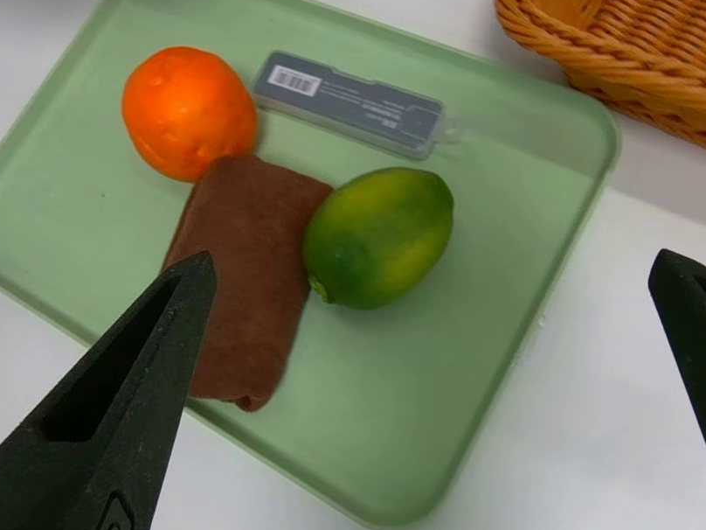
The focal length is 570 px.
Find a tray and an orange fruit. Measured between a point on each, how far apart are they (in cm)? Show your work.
Tray: at (65, 218), depth ≈ 38.3 cm
Orange fruit: at (189, 111), depth ≈ 30.8 cm
Difference in the image plane ≈ 12.0 cm
Depth difference = 38.3 - 30.8 = 7.5 cm
Distance = sqrt(difference in the image plane^2 + depth difference^2) = sqrt(12.0^2 + 7.5^2) = 14.2 cm
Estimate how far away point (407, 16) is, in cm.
38.3
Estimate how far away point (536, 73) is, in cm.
35.3
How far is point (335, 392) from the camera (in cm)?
31.8
